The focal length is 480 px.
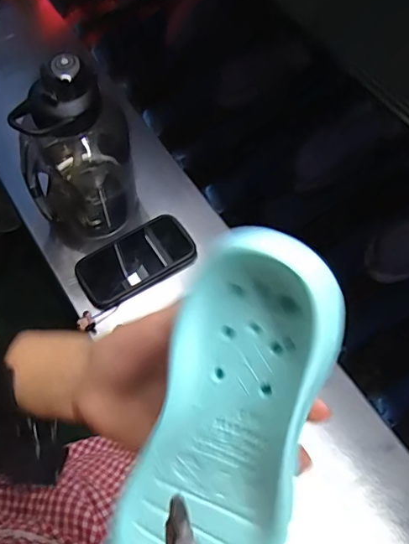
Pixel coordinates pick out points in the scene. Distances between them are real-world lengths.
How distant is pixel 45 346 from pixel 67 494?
0.256m

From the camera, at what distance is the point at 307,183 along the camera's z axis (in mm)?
767

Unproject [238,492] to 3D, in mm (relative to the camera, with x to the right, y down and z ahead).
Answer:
(17, 107, 224)

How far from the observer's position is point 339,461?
0.530m

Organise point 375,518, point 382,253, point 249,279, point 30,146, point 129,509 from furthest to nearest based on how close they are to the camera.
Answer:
point 382,253
point 30,146
point 375,518
point 129,509
point 249,279

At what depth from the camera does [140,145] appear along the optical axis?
2.647 ft

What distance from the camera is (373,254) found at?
25.38 inches

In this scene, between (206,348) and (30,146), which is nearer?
(206,348)

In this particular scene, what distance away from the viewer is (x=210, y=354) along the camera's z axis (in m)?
0.229

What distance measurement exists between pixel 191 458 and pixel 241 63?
30.68 inches

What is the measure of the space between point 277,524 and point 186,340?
3.69 inches

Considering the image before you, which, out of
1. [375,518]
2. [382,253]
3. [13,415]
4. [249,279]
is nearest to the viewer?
[249,279]

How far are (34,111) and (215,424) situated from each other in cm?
41.5

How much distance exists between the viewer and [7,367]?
0.287 metres

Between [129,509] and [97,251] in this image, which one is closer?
[129,509]

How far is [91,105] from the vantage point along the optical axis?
1.678ft

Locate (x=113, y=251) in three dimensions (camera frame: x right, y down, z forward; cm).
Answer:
(-12.5, -2.5, 65.7)

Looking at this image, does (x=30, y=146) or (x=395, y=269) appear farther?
(x=395, y=269)

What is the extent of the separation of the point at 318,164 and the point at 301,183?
1.37 inches

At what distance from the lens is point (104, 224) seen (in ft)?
2.135

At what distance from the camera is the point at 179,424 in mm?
232

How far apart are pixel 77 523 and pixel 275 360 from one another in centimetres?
34.3

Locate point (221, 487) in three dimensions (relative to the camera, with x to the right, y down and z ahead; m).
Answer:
(0.008, 0.107, 0.228)
